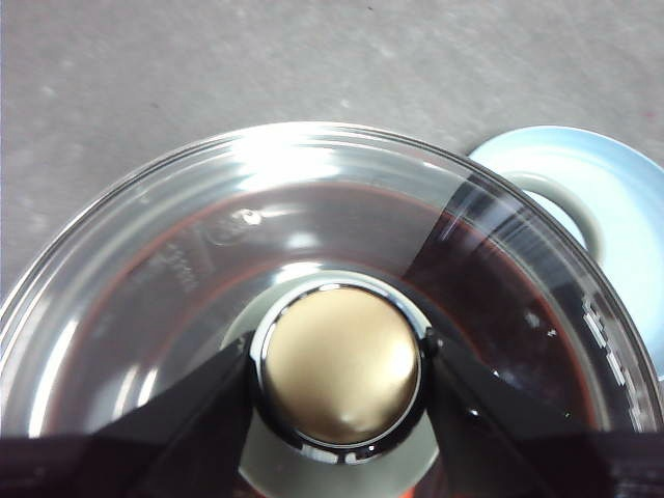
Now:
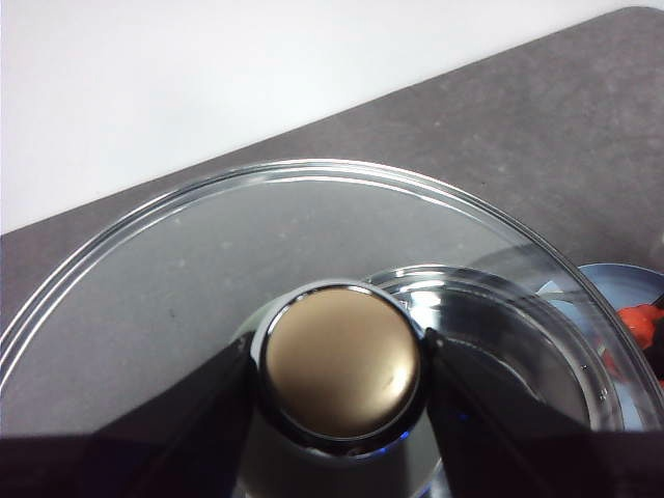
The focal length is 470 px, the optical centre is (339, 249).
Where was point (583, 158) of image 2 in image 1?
out of view
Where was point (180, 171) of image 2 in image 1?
out of view
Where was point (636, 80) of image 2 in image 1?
out of view
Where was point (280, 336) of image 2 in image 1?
moved
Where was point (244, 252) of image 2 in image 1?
out of view
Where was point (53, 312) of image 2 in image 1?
out of view
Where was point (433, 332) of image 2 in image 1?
on the gripper
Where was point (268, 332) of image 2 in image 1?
moved
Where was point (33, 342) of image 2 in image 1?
out of view
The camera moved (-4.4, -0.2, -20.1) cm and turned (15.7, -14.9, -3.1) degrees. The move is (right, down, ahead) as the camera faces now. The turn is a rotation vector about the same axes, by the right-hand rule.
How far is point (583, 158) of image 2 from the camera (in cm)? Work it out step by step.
Same point in image 1: out of view, so can't triangulate
Depth by eye ~ 68.7 cm
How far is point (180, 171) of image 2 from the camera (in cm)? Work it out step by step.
Same point in image 1: out of view, so can't triangulate
Depth by eye ~ 77.6 cm
